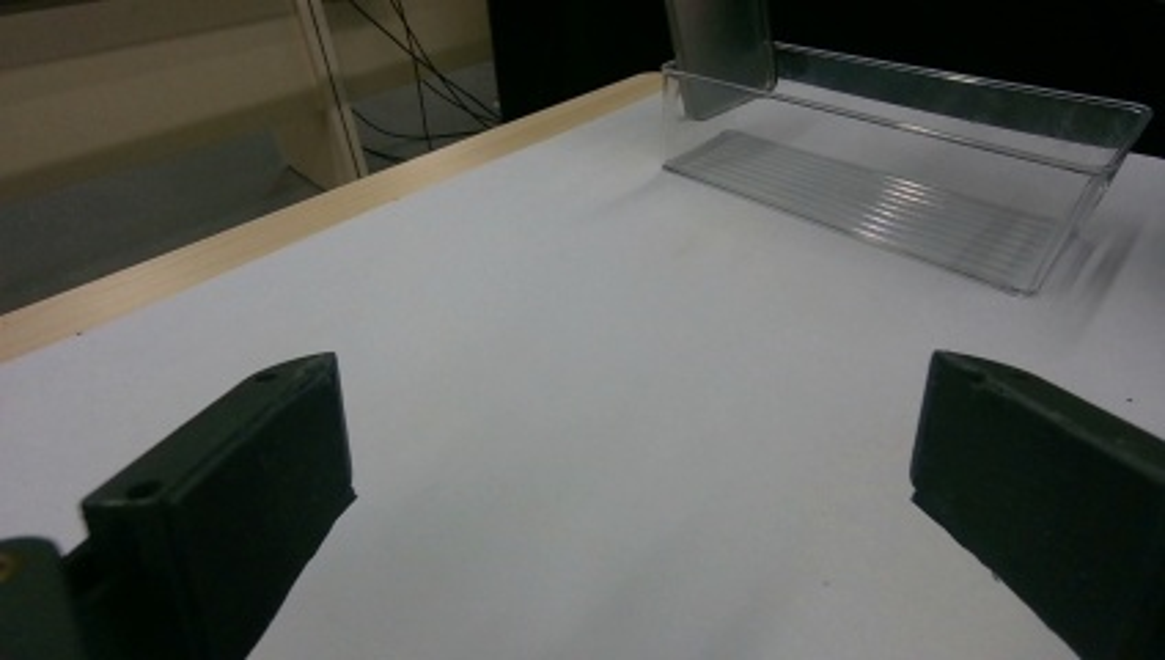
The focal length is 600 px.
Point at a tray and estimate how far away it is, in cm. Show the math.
Pixel: (952, 166)
Edge pixels: (667, 129), (1098, 202)
Size in pixels = √((1098 − 667)² + (202 − 129)²) = 437 px
Real size ≈ 25.3 cm
Distance from the camera = focal length × real size / size in pixels = 600 × 25.3 / 437 = 34.7 cm
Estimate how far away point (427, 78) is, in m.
1.65
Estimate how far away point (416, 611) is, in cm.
20.1
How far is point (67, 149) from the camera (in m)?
1.24
